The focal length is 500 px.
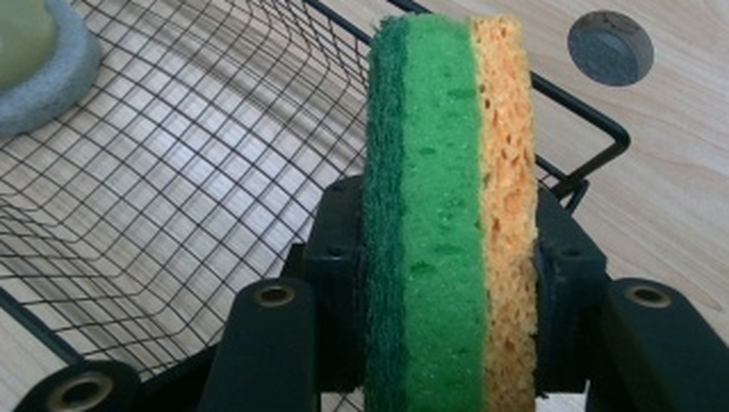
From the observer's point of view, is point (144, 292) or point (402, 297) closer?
point (402, 297)

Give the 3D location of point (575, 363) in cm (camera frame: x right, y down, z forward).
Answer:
(3.4, 2.5, 7.8)

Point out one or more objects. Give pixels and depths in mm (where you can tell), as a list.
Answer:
- sponge (449, 194): 75 mm
- wire basket (192, 139)

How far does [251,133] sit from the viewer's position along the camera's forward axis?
0.253 m

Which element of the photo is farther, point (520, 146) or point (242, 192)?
point (242, 192)

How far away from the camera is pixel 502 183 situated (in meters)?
0.076

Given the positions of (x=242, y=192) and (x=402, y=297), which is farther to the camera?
(x=242, y=192)

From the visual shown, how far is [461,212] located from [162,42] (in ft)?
0.804

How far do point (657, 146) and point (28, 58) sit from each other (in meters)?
0.314

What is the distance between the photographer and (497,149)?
3.01 inches

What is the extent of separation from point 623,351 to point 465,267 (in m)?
0.024

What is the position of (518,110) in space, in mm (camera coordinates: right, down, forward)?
(25, -15, 78)

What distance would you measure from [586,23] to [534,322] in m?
0.260

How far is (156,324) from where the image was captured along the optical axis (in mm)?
229

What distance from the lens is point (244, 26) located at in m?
0.269

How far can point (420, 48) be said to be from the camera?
0.080 meters

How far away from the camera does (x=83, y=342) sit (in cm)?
22.8

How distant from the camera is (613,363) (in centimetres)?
6.8
